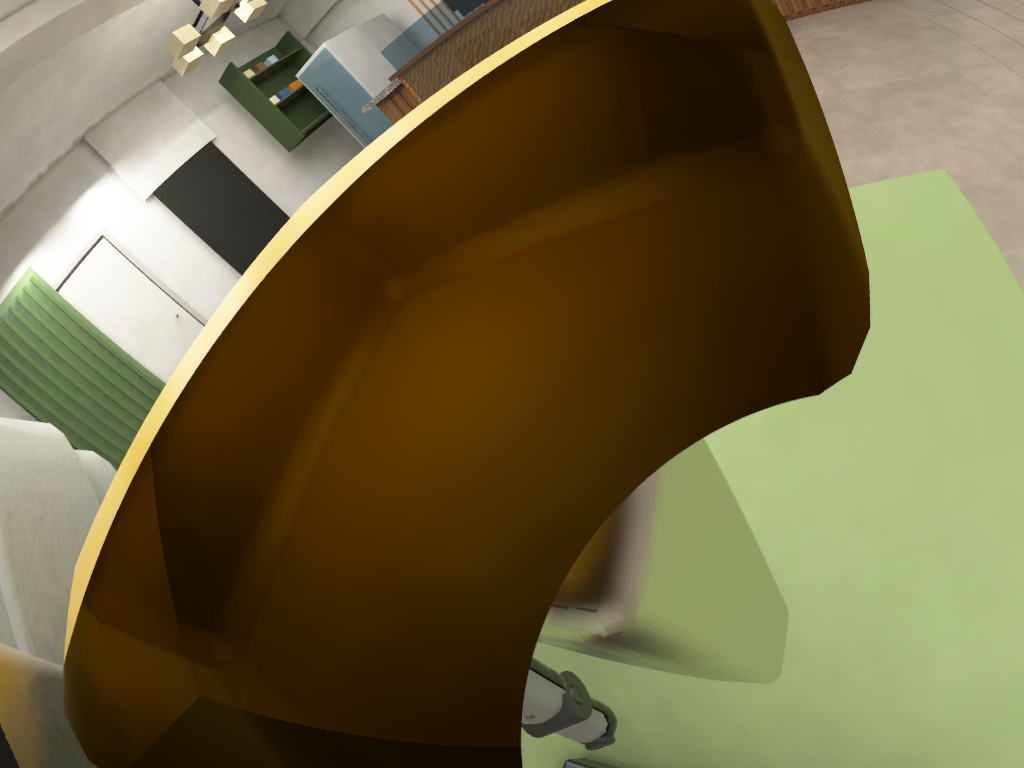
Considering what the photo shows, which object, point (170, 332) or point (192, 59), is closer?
point (192, 59)

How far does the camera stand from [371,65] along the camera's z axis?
410.9cm

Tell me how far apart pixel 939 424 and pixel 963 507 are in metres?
0.037

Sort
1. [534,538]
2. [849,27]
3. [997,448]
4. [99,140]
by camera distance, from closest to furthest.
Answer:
[534,538] < [997,448] < [849,27] < [99,140]

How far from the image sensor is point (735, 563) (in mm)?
37

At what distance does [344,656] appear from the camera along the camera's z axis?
22 millimetres

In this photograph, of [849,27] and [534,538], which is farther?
[849,27]

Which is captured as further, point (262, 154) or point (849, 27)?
point (262, 154)

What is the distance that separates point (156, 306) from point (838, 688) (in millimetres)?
4872

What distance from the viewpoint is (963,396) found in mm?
127

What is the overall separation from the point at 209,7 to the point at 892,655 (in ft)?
13.109

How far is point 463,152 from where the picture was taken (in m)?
0.033

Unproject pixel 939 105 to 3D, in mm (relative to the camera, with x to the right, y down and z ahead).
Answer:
(1661, -1082, 1002)

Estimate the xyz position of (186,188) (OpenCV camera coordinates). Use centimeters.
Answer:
(-336.0, -201.8, 365.1)

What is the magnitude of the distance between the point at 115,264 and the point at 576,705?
4.915 metres

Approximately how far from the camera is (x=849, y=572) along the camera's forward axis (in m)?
0.128

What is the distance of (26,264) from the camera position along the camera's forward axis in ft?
7.797

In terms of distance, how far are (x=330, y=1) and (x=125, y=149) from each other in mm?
3347

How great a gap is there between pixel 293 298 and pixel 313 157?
247.22 inches

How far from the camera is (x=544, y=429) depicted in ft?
0.079

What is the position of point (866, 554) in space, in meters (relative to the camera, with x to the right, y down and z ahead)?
(0.130, 0.063, 0.127)

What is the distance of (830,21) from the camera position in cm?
184.0

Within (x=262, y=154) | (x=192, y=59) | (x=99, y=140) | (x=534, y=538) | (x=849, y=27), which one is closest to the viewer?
(x=534, y=538)
